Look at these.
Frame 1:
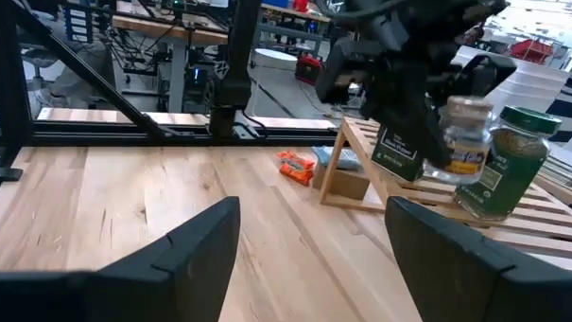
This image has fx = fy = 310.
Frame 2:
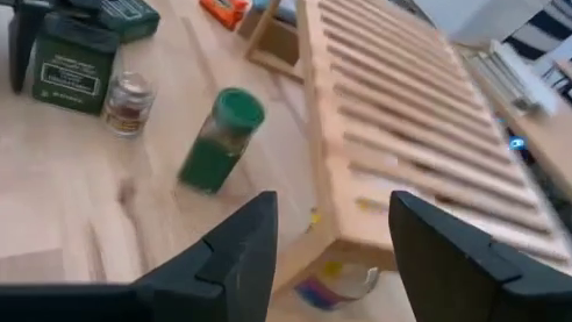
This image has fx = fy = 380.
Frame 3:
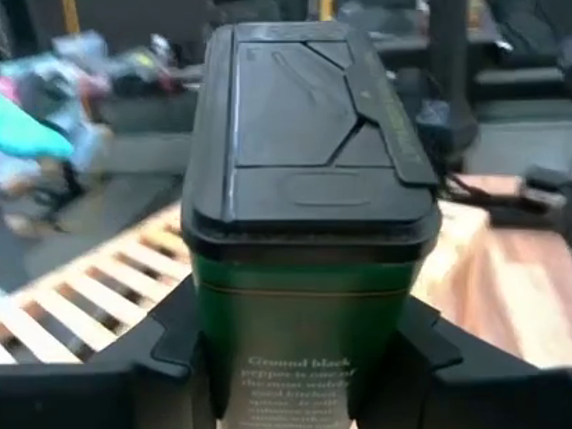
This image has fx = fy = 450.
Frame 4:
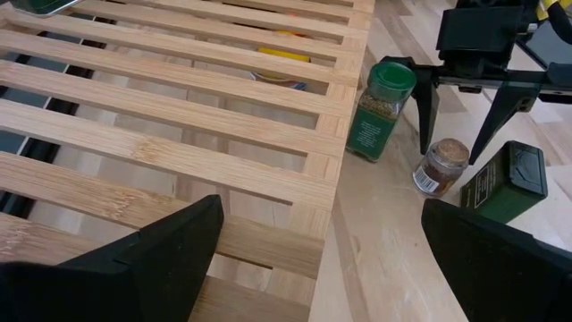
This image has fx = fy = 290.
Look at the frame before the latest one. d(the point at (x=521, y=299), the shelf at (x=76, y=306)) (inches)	19.1
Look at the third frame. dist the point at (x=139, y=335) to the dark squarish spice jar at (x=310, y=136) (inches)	1.6
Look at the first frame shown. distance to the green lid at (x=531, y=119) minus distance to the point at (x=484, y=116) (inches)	1.6
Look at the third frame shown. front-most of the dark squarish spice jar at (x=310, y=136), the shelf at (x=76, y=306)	dark squarish spice jar
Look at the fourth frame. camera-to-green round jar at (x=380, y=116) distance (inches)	11.4
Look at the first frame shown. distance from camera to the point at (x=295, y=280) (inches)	15.8
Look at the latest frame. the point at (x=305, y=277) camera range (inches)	3.9
